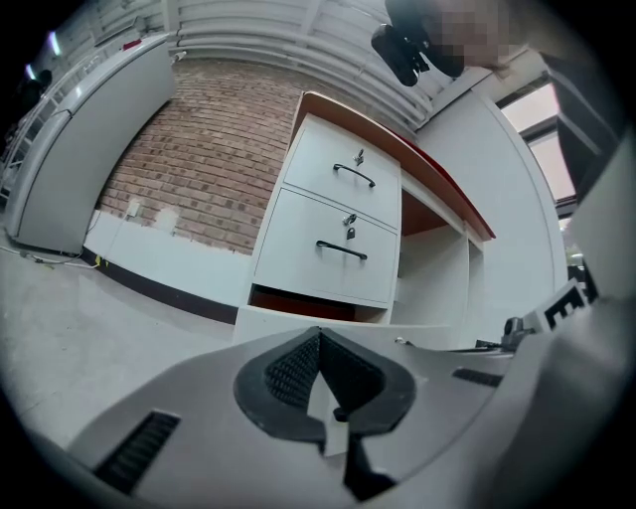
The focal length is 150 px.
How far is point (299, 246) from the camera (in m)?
0.270
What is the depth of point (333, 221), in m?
0.299
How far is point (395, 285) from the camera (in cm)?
33.4
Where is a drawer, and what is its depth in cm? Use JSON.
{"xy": [292, 263], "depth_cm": 26.2}
